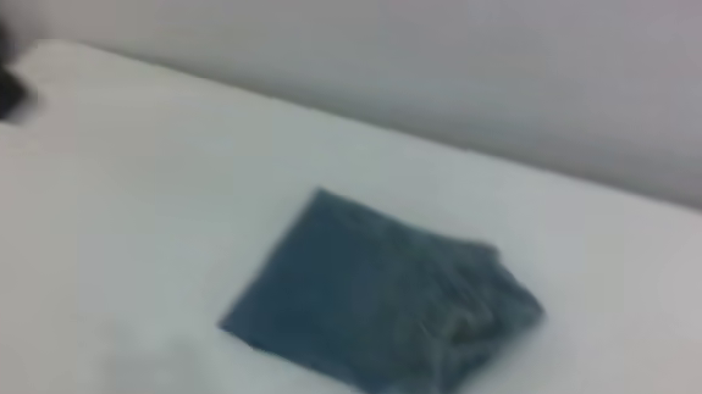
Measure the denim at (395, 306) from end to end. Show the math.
Physical span: about 27.4 cm
Endpoints: (271, 255), (500, 349)
Span in the image = sqrt((500 - 271)^2 + (349 - 255)^2) = 248 px
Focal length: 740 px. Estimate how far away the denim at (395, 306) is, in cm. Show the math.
Depth = focal length * physical span / span in the image = 740 * 27.4 / 248 = 81.8 cm
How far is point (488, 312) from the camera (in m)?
0.736
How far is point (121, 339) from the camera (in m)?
0.815
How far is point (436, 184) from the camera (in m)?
0.885
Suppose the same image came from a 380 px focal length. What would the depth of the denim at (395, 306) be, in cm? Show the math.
Depth = focal length * physical span / span in the image = 380 * 27.4 / 248 = 42.0 cm
